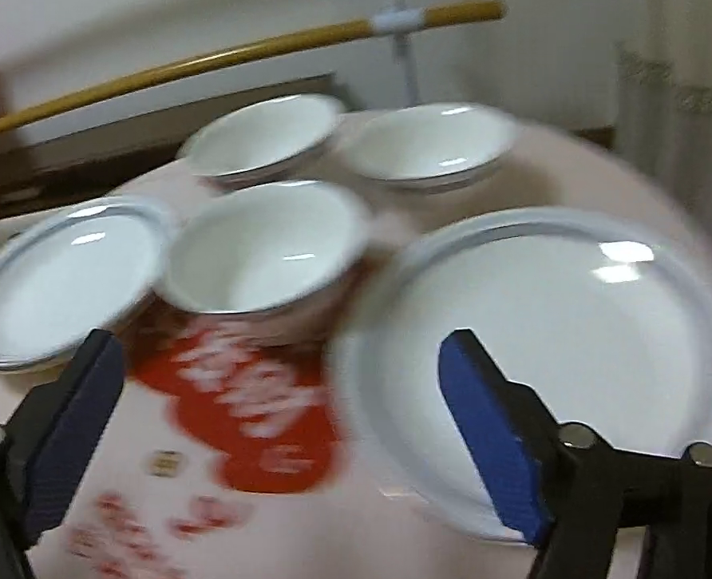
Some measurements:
Find the distance between the spot at (x=646, y=239) and the camera.
A) 7.5 cm B) 13.9 cm C) 25.5 cm
-> C
Based on this photo, what's the distance between the spot at (x=646, y=239) and the spot at (x=202, y=513)?
A) 28.3 cm B) 58.6 cm
-> A
Distance of the spot at (x=240, y=375) from the lens?
A) 28.2 cm B) 19.4 cm
-> A
Camera-wise, the spot at (x=225, y=86) or the spot at (x=340, y=510), which is closer?
A) the spot at (x=225, y=86) B) the spot at (x=340, y=510)
-> B
Is the camera closer to the spot at (x=202, y=513) than to the spot at (x=164, y=439)?
A) No B) Yes
-> B
Depth to the spot at (x=272, y=43), please.
A) 201.8 cm B) 114.7 cm
-> B
